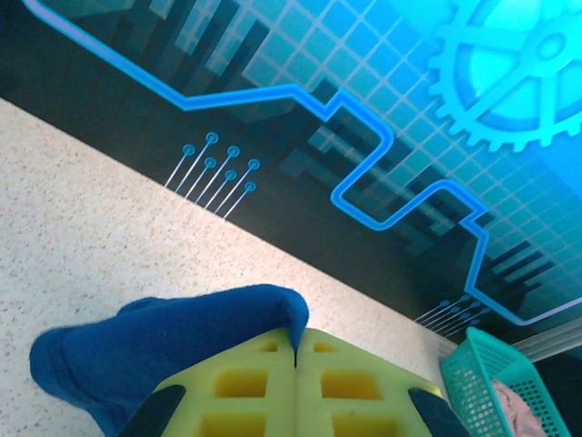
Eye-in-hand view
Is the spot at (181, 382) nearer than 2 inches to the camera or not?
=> No.
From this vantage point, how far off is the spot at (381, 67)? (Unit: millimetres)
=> 447 millimetres.
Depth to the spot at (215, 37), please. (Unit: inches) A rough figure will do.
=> 17 inches.
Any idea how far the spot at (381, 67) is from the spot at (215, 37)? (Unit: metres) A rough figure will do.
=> 0.21 metres.
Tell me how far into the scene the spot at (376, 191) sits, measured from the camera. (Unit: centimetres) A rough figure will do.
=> 57 centimetres.
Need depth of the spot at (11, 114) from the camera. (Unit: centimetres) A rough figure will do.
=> 47 centimetres.
